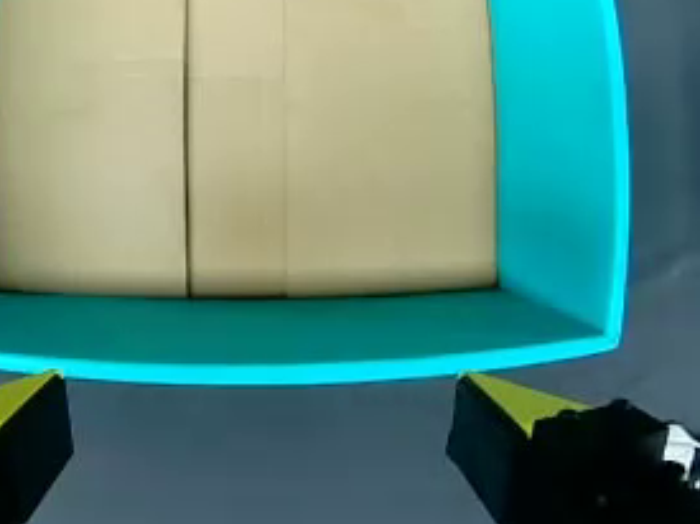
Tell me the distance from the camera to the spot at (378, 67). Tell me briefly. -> 341mm, roughly.
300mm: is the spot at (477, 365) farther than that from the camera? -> No
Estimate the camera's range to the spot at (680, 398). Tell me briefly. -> The camera is 433mm from the spot at (680, 398).
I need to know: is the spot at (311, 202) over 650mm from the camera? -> No
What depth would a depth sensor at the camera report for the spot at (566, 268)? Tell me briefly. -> The spot at (566, 268) sits about 282mm away.
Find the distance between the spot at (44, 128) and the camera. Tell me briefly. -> Its depth is about 307mm.
